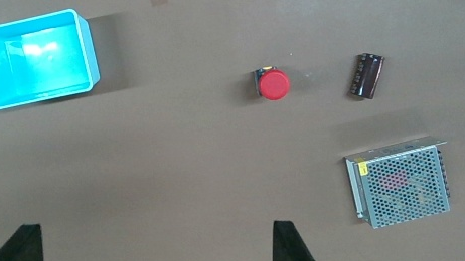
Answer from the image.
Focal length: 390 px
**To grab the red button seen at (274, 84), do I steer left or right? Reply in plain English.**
To line up with the red button seen at (274, 84), the gripper must shift right.

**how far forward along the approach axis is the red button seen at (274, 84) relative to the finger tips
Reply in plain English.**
Depth-wise, along the approach, the red button seen at (274, 84) lies in front of the fingers by 33.2 centimetres.

